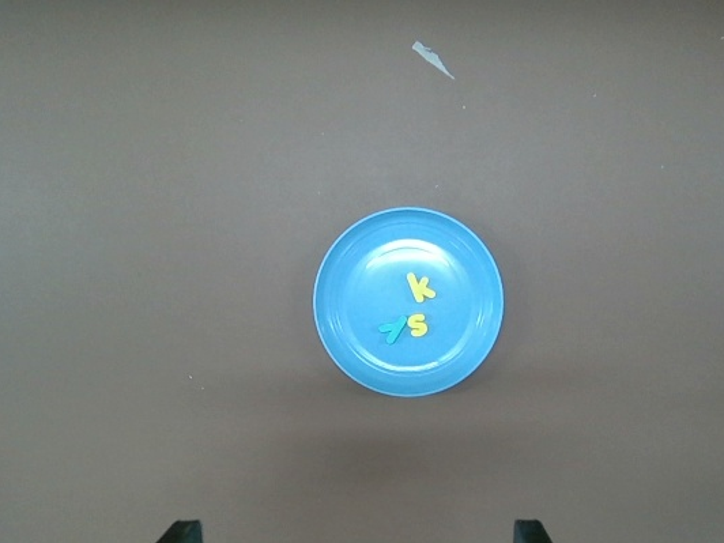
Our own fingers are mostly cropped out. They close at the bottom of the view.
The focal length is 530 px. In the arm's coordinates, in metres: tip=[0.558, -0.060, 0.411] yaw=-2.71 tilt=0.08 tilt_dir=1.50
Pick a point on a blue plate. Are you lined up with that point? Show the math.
Blue plate: at (355, 266)
Spot straight below the gripper: (398, 331)
Error right in the picture ≈ -0.045 m
Error up in the picture ≈ 0.070 m
Picture right, in the arm's axes = (cos(yaw), sin(yaw)) = (cos(-2.71), sin(-2.71)) = (-0.908, -0.418)
Picture up, in the arm's axes = (-sin(yaw), cos(yaw)) = (0.418, -0.908)
Move = error right * picture right + error up * picture up = -0.045 * (-0.908, -0.418) + 0.070 * (0.418, -0.908) = (0.070, -0.045) m
Target = tip + move = (0.558, -0.060) + (0.070, -0.045) = (0.628, -0.105) m
Distance to move = sqrt(0.070^2 + (-0.045)^2) = 0.083 m
Lined up (within 0.02 m)? 0.083 >= 0.02, so no
